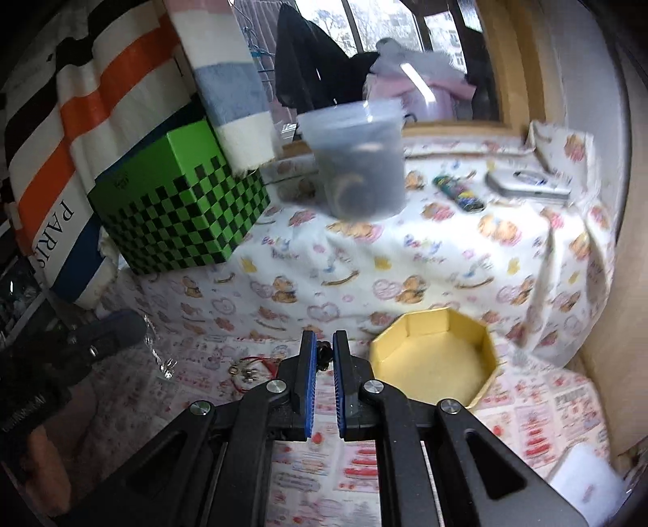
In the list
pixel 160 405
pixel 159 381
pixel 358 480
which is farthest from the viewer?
pixel 159 381

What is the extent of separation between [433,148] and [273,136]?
0.18m

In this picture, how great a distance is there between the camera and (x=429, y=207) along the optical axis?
0.21 m

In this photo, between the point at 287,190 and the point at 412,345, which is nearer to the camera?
the point at 412,345

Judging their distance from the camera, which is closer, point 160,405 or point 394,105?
point 394,105

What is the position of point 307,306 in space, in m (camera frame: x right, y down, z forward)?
(-0.018, 0.036, 0.269)

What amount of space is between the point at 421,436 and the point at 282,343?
0.26 metres

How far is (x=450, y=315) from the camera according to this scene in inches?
9.52

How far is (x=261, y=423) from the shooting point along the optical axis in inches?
2.41

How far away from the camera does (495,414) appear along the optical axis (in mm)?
168

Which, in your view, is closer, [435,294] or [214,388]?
[435,294]

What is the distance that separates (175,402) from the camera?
0.25 metres

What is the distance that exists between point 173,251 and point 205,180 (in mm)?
85

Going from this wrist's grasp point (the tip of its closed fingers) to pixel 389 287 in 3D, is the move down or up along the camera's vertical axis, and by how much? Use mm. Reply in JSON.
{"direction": "up", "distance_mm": 23}

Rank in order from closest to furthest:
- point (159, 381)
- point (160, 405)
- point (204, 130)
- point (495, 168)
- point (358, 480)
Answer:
1. point (358, 480)
2. point (204, 130)
3. point (495, 168)
4. point (160, 405)
5. point (159, 381)

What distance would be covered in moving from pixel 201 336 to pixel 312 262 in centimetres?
24.5

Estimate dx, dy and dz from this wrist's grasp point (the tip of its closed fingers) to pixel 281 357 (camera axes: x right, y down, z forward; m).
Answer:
(-0.054, 0.068, 0.166)

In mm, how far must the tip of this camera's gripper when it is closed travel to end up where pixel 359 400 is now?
55

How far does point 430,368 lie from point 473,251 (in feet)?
0.41

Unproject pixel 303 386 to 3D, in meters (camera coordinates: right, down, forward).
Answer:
(-0.007, 0.039, 0.080)

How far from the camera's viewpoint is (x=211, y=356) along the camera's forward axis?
314mm

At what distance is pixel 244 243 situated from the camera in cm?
24.5

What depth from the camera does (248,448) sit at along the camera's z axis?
0.05m

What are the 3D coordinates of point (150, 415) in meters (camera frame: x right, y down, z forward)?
(-0.238, 0.194, 0.236)

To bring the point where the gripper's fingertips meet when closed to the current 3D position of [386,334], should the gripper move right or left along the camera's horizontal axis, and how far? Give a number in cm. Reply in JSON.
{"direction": "right", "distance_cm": 6.3}

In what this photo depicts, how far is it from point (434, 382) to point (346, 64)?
1.649ft

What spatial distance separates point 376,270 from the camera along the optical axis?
0.23m
